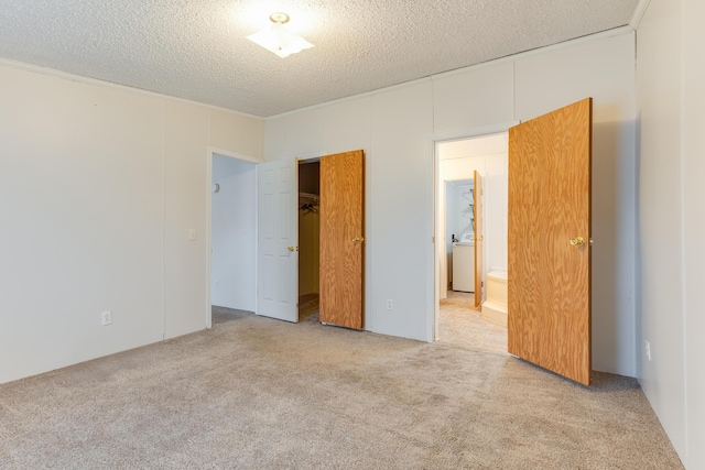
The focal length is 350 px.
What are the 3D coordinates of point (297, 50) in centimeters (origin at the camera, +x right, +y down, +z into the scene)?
(-38, -131, 248)

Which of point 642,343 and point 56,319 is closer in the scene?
point 642,343

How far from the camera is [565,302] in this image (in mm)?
2566

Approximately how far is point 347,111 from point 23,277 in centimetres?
337

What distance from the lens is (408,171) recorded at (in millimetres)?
3668

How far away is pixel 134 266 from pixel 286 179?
192cm

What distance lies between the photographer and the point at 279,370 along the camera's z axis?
2.84 meters

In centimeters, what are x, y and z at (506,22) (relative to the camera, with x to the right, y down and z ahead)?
(110, -153, 252)

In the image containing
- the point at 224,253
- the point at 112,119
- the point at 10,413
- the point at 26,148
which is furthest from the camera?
the point at 224,253

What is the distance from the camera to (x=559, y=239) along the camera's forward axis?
2607mm

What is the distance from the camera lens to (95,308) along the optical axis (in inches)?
127

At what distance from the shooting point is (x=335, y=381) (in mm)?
2619

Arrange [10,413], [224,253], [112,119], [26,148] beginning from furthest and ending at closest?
[224,253]
[112,119]
[26,148]
[10,413]

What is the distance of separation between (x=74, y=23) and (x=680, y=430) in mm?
4308

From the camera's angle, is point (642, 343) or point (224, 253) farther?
point (224, 253)

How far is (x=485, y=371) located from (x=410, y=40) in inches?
105

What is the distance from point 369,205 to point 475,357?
1.86 meters

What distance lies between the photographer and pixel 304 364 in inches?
116

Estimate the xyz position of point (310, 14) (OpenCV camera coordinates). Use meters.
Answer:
(-0.29, -1.50, 2.39)

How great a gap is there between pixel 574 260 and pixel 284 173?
326cm

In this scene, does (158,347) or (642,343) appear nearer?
(642,343)

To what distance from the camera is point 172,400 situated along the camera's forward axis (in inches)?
93.0

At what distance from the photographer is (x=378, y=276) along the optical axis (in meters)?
3.86
